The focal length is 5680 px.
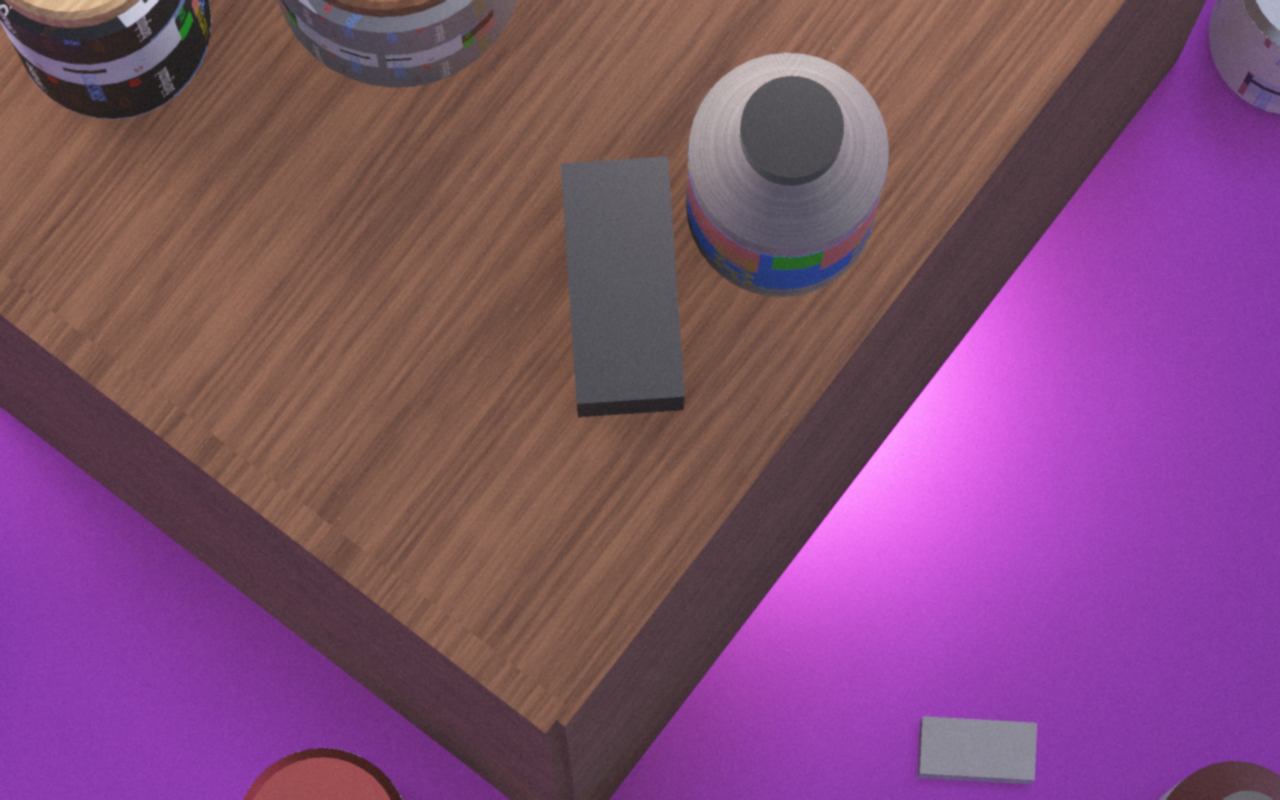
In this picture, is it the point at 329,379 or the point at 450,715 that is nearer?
the point at 329,379

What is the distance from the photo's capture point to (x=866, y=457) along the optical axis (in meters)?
2.24

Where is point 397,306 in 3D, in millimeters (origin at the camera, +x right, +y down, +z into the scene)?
(-75, -29, 1759)

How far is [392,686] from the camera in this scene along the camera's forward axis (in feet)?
6.95

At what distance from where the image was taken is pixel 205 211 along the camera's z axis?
1763 millimetres

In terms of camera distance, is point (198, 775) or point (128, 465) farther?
point (198, 775)

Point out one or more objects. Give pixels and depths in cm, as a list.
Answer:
- bottle [785, 174]: 163.7 cm

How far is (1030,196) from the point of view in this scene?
2.03 m

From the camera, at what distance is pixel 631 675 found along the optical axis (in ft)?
6.10

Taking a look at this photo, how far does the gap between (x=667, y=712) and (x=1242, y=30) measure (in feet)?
1.14

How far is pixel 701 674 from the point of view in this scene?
2245mm

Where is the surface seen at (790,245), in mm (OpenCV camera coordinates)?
(44, -45, 1671)

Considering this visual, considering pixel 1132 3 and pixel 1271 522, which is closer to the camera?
pixel 1132 3

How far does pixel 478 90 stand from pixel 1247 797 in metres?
0.51

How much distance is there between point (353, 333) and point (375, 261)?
0.077 ft

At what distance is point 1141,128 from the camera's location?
230.3 centimetres

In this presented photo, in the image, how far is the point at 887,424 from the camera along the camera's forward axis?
2217 mm

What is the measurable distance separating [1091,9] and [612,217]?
168 millimetres
